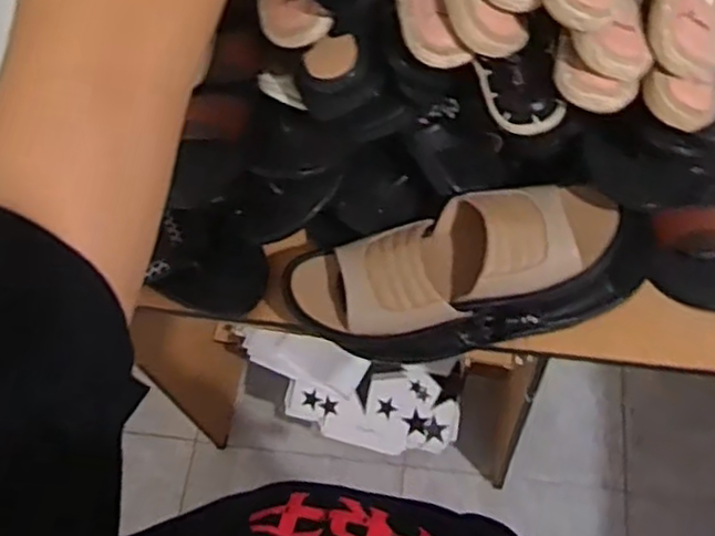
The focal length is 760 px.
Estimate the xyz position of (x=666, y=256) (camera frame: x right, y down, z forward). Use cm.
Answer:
(30.2, -1.1, 73.9)

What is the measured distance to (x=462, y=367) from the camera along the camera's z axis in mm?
1178

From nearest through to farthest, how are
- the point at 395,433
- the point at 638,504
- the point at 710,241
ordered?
the point at 710,241 < the point at 395,433 < the point at 638,504

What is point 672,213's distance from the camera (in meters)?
0.738

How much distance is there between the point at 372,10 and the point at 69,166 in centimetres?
45.6

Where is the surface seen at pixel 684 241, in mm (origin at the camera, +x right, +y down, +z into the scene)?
(318, -25, 737)

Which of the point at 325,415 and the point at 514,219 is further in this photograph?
the point at 325,415

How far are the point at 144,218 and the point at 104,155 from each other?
0.097ft

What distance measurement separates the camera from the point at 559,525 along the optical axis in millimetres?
1308

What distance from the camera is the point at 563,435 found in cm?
146.0

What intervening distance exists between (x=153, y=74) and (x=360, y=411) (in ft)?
3.199

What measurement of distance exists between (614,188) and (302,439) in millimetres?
874

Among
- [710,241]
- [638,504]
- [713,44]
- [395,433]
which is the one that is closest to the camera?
[713,44]

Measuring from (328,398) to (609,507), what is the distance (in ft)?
1.859

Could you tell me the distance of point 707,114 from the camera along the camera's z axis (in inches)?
24.30

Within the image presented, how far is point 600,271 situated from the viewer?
69.3cm

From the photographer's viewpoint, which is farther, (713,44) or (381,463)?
(381,463)

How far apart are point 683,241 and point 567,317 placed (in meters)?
0.137

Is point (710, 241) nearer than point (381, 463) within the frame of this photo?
Yes

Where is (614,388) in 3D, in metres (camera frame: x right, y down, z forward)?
(0.482, 0.225, 1.417)

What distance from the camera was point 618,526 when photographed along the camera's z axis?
1335 millimetres

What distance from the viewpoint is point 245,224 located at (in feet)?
2.566

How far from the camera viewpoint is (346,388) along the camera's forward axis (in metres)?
1.193
